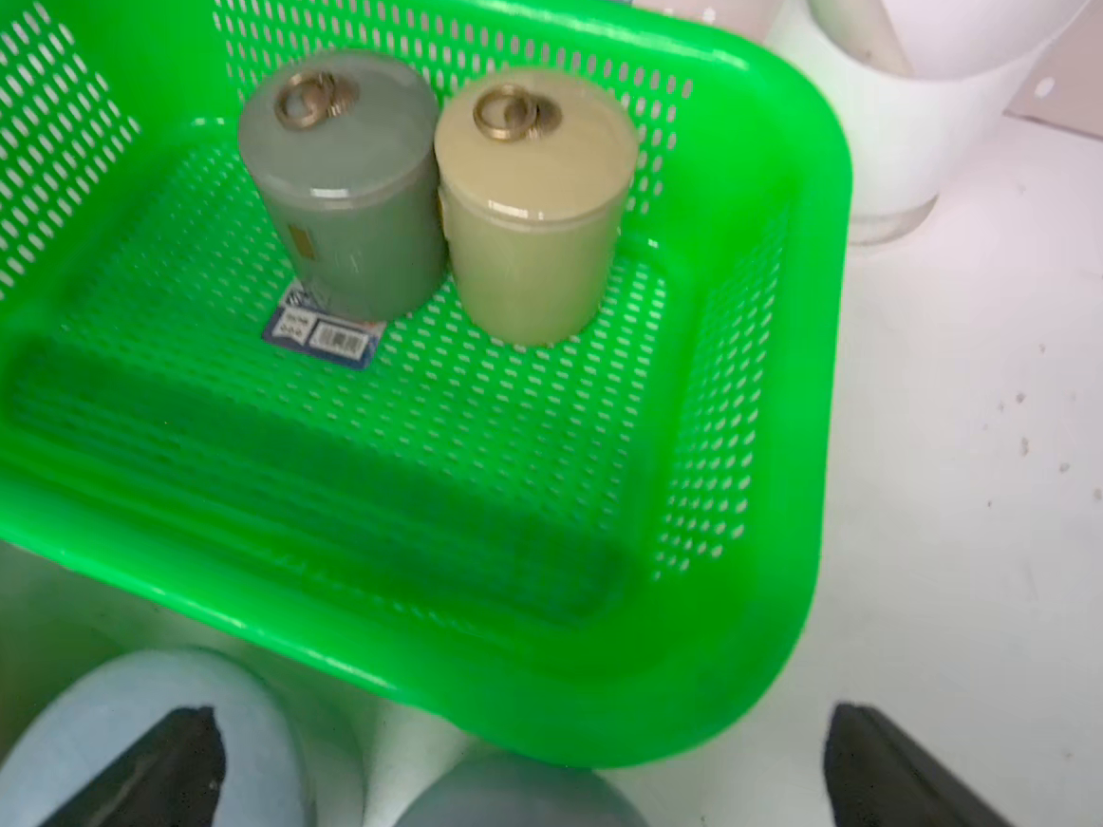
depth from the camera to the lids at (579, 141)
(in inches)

9.6 in.

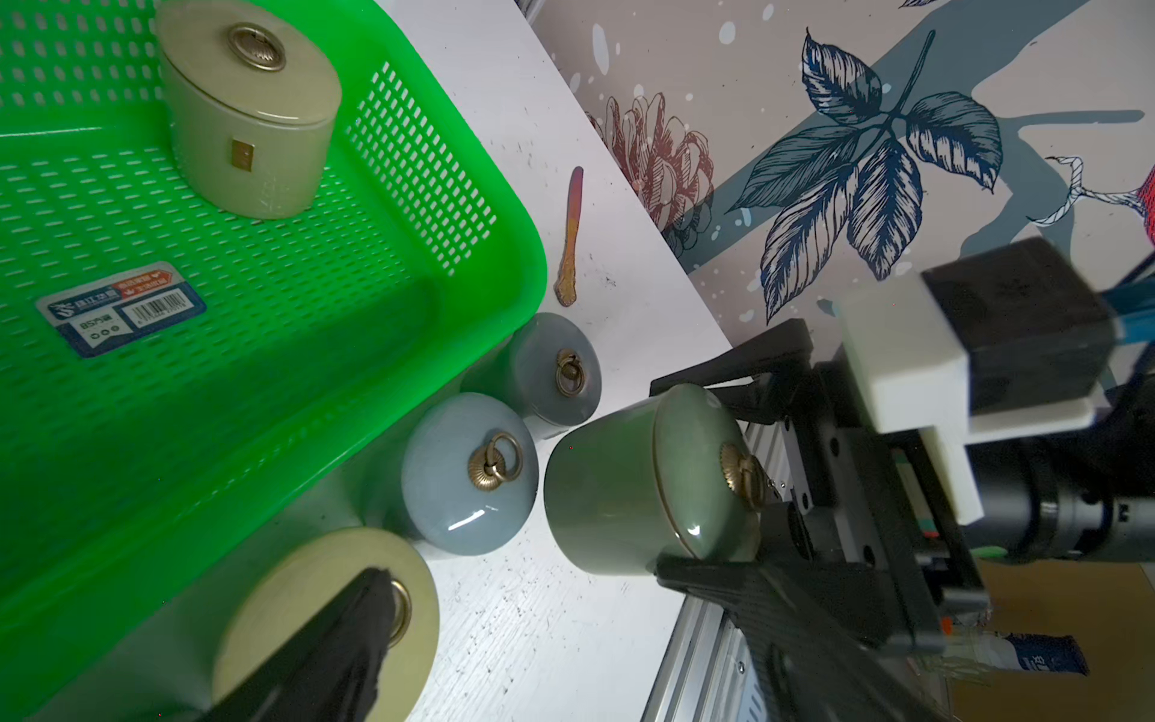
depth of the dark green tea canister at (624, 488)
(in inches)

6.8 in.

